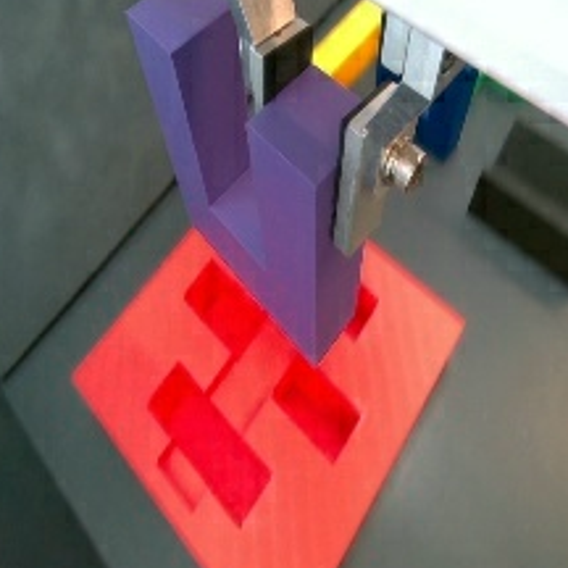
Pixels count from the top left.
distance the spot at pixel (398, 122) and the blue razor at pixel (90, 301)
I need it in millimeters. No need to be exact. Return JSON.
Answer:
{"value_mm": null}
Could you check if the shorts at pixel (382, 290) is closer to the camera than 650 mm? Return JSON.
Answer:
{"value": null}
